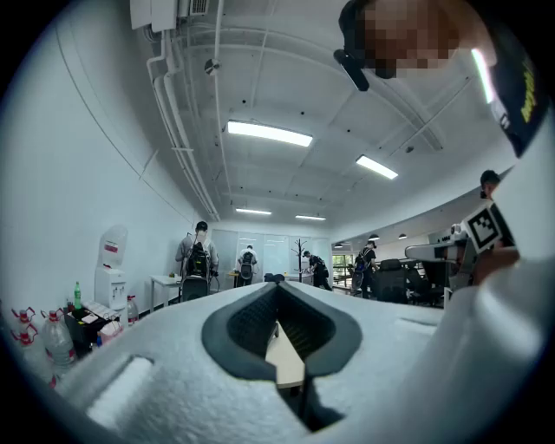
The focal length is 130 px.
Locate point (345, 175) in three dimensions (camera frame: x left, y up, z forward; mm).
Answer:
(-2207, 1448, 3883)

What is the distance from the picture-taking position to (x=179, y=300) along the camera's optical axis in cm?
232.5

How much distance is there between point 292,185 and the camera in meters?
4.593

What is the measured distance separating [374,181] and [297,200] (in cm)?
301.9

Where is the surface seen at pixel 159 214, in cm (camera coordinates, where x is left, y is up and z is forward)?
(227.2, 10.2, 202.8)

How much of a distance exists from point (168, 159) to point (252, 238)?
162.39 inches

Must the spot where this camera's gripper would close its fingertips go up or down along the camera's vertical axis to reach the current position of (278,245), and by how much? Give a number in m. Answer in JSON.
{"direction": "down", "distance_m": 1.084}

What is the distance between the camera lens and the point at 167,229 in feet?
7.654

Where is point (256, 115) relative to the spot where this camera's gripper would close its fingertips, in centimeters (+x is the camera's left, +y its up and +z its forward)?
(42.8, 208.6, 203.4)

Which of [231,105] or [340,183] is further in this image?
[340,183]

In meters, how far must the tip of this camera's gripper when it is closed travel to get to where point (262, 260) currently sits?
5.442

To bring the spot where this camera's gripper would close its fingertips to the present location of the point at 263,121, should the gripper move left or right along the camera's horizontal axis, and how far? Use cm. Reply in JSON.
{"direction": "left", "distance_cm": 30.3}

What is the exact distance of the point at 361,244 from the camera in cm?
564.9

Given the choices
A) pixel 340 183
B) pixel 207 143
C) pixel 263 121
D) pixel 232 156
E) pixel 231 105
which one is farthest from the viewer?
pixel 340 183

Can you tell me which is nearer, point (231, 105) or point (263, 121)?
point (231, 105)

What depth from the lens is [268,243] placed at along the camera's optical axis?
18.298 feet

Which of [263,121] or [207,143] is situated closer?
[263,121]

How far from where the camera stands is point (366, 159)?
6.525 ft

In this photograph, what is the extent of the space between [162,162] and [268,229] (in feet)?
14.863

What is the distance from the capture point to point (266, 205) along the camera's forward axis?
586.7cm

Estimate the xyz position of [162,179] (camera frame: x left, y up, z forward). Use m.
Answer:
(2.194, 0.763, 1.966)

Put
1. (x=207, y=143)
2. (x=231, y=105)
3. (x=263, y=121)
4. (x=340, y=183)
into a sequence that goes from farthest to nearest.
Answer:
(x=340, y=183)
(x=207, y=143)
(x=263, y=121)
(x=231, y=105)

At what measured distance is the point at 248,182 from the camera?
14.635 ft

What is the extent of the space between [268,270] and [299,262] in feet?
8.698

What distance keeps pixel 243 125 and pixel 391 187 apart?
4.734 metres

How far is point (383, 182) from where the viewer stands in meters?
3.847

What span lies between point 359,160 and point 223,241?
521.0 cm
